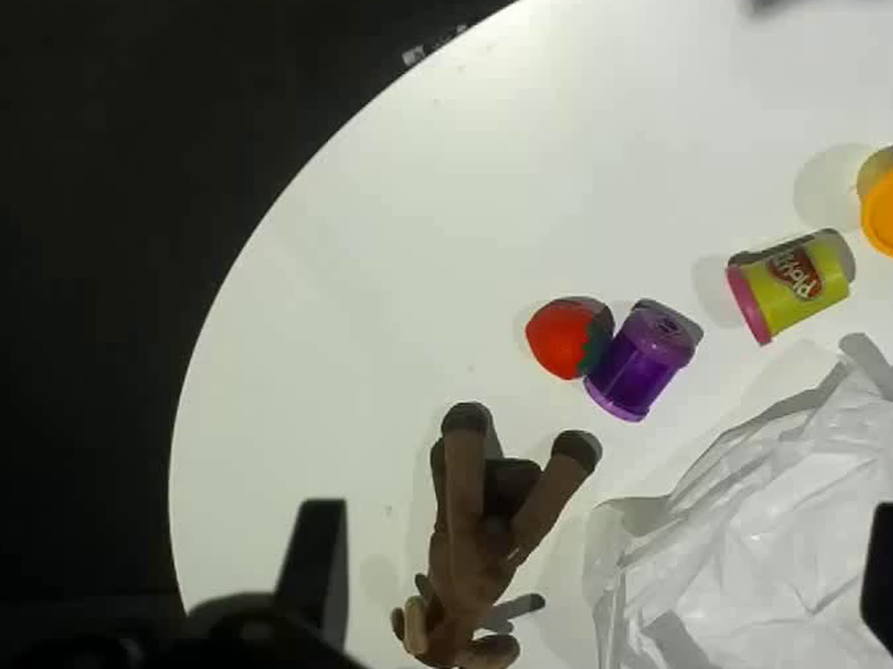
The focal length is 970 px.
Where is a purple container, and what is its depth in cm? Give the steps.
Location: (650, 351)
Edges: (607, 410), (673, 318)
Size in pixels = √((673 - 607)² + (410 - 318)²) = 113 px
True size ≈ 6.9 cm
Depth = focal length × true size / size in pixels = 970 × 6.9 / 113 = 59.2 cm
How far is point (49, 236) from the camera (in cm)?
154.9
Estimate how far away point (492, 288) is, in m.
0.622
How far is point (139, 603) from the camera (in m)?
1.958
